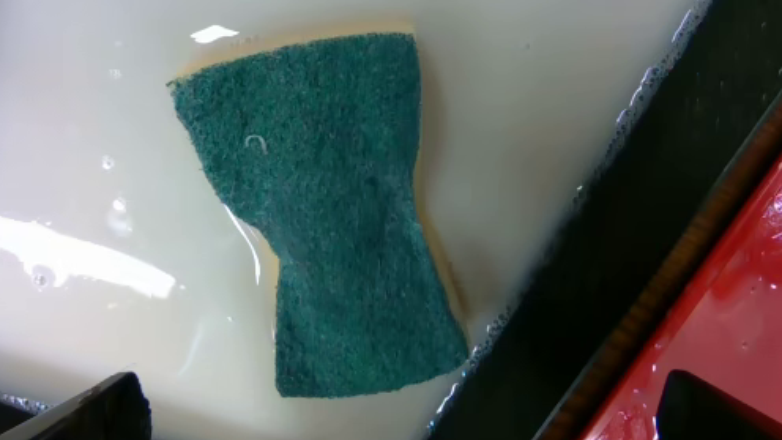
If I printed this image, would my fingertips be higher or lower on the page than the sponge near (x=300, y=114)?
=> lower
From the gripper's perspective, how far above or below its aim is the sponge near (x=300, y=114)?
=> 0.041 m up
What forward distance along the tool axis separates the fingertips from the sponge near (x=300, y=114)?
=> 0.049 m
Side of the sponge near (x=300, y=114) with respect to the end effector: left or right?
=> left
